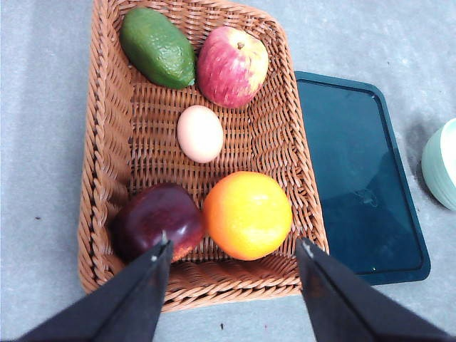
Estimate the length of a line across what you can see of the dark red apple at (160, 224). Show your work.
True span ≈ 6.9 cm
Edge pixels: (117, 253), (194, 203)
Apparent span = √((194 − 117)² + (253 − 203)²) = 92 px
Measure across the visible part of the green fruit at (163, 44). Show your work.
True span ≈ 5.4 cm
Edge pixels: (139, 70), (178, 30)
Apparent span = √((178 − 139)² + (70 − 30)²) = 56 px
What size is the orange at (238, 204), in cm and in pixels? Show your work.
True span ≈ 7.3 cm
Edge pixels: (217, 183), (279, 245)
Apparent span = √((279 − 217)² + (245 − 183)²) = 88 px
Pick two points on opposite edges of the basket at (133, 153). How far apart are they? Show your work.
True span ≈ 19.5 cm
Edge pixels: (84, 155), (308, 155)
Apparent span = 308 − 84 = 224 px
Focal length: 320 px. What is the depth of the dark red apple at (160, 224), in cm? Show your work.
Distance from the camera = focal length × true span / apparent span = 320 × 6.9 / 92 = 24.0 cm
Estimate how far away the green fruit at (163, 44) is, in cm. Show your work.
Distance from the camera = focal length × true span / apparent span = 320 × 5.4 / 56 = 30.9 cm
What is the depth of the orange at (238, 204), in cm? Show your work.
Distance from the camera = focal length × true span / apparent span = 320 × 7.3 / 88 = 26.5 cm
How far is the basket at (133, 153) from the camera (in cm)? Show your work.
Distance from the camera = focal length × true span / apparent span = 320 × 19.5 / 224 = 27.9 cm
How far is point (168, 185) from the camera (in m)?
0.253
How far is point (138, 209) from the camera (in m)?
0.234
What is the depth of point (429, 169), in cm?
42.6
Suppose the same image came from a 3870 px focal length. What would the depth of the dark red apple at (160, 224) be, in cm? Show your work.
Distance from the camera = focal length × true span / apparent span = 3870 × 6.9 / 92 = 290.2 cm
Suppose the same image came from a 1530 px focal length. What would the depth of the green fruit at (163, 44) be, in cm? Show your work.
Distance from the camera = focal length × true span / apparent span = 1530 × 5.4 / 56 = 147.5 cm
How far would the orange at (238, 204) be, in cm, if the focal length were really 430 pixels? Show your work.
Distance from the camera = focal length × true span / apparent span = 430 × 7.3 / 88 = 35.7 cm
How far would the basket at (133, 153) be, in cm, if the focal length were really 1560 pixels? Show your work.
Distance from the camera = focal length × true span / apparent span = 1560 × 19.5 / 224 = 135.8 cm
